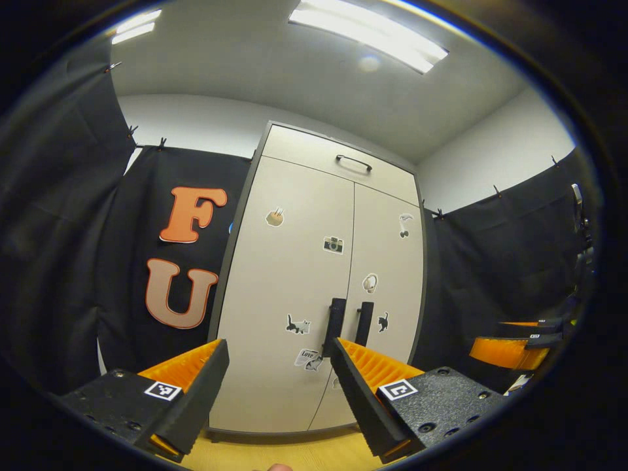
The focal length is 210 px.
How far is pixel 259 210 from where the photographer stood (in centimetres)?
41.3

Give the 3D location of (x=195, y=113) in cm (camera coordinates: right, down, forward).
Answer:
(-104.4, -133.3, 141.8)

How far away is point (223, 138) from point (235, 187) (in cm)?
99.0

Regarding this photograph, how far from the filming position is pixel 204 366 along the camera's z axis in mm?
88

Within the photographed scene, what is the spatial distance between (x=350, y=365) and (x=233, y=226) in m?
0.35

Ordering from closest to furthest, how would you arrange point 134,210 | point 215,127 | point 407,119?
point 134,210
point 215,127
point 407,119

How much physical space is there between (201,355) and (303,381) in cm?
36.3

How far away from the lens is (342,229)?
1.560ft

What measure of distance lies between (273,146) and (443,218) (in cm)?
142.1

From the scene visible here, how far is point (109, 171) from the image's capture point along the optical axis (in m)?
0.54

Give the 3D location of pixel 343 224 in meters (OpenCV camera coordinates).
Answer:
(0.070, -0.028, 0.481)

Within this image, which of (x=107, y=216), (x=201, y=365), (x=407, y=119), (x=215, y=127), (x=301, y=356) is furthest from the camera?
(x=407, y=119)

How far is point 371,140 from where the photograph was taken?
2.26 meters

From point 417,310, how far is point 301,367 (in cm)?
34.5

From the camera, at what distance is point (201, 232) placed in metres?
0.76

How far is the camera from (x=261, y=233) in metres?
0.40

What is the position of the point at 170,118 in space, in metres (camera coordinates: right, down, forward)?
(-1.250, -1.261, 1.290)

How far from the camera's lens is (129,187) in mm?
660

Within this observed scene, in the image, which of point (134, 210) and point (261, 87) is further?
point (261, 87)

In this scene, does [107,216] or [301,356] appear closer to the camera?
[301,356]

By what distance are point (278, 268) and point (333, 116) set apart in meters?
2.21

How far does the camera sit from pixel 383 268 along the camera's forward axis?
1.598ft

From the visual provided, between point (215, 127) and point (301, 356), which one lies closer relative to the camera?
point (301, 356)
